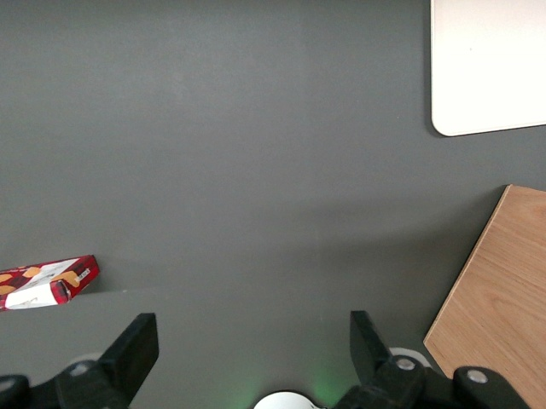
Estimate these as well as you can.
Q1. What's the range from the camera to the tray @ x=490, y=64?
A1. About 0.543 m.

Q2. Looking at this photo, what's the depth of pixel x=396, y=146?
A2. About 0.577 m.

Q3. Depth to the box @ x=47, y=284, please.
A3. About 0.530 m.

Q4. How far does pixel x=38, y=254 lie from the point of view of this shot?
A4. About 0.625 m.

